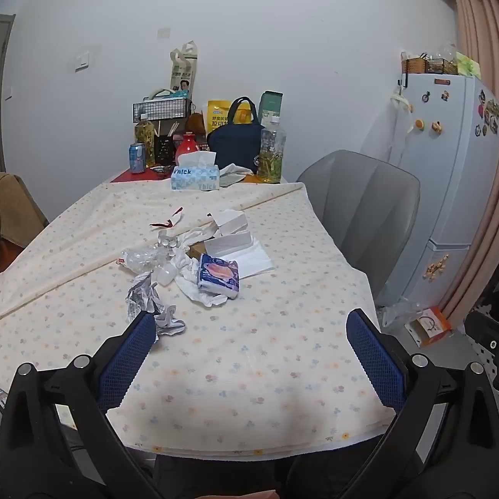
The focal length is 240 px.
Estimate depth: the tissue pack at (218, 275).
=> Approximately 310 mm
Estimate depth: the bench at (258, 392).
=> Approximately 203 mm
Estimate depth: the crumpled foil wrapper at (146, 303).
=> Approximately 227 mm
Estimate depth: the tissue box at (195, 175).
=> Approximately 620 mm
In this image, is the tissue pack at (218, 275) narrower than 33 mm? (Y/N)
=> N
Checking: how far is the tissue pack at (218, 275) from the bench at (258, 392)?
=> Approximately 158 mm
